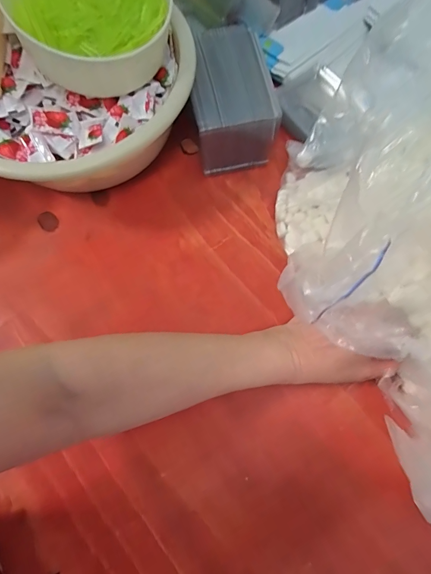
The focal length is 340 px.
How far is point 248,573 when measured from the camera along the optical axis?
0.308 meters

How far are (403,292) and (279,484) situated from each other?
0.224 metres

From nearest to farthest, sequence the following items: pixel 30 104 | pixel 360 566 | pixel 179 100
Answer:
pixel 360 566 → pixel 179 100 → pixel 30 104

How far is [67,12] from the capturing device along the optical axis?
1.199 ft

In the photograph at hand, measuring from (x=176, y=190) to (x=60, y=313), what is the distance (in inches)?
8.10

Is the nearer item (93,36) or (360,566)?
(360,566)

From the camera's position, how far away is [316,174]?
38.4 centimetres

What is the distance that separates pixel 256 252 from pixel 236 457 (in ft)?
0.742

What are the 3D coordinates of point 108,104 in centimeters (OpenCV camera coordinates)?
(-12.1, -20.6, 40.0)

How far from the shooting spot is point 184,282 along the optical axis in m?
0.402

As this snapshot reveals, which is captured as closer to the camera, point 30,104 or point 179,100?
point 179,100

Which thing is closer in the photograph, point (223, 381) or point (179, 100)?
point (223, 381)

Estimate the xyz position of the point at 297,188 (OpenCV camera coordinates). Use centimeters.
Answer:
(9.6, -11.3, 39.8)

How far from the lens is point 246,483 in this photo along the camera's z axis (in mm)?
331

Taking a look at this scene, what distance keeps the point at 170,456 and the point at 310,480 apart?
14.2 cm

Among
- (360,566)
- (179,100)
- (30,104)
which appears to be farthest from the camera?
(30,104)

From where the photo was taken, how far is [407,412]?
298 mm

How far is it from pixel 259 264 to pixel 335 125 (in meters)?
0.163

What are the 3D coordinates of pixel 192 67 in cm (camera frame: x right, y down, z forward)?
(-2.4, -23.2, 37.4)

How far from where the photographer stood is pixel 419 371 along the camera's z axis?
1.008 ft

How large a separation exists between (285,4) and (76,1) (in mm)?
275

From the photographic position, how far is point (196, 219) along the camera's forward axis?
43.1 centimetres

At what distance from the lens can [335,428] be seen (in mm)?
344
